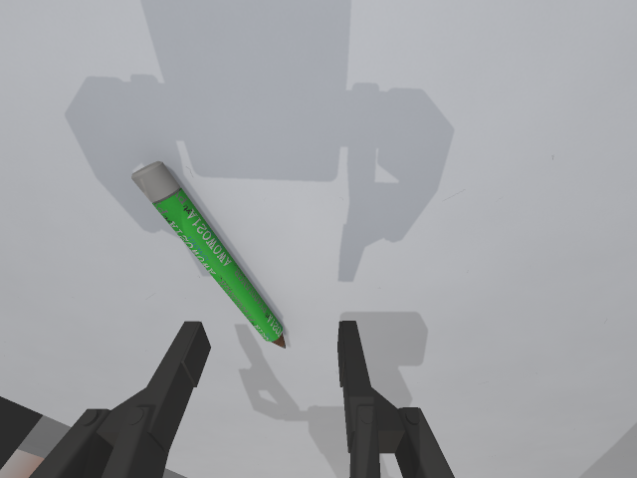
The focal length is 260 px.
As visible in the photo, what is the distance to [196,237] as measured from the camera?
0.11 meters

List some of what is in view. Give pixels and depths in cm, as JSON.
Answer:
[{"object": "marker", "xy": [206, 247], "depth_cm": 11.6}]

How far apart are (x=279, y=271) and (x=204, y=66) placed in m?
0.09

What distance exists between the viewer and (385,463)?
31.0 cm

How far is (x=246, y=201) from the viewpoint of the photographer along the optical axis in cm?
11.6

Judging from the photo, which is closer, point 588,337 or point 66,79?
point 66,79

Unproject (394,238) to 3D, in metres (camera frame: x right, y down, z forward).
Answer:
(0.036, 0.000, 0.125)

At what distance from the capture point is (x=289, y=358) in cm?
18.6

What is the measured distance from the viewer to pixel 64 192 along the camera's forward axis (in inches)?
4.55

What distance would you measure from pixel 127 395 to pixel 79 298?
125 millimetres

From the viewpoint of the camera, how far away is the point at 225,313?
0.16 metres

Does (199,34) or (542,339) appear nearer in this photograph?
(199,34)

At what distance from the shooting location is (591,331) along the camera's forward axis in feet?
0.53

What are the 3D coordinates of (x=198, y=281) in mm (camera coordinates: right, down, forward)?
(-66, 23, 145)

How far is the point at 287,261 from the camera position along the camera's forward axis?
135mm

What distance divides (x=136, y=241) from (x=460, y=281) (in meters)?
0.17

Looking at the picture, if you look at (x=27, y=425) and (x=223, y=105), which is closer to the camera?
(x=223, y=105)
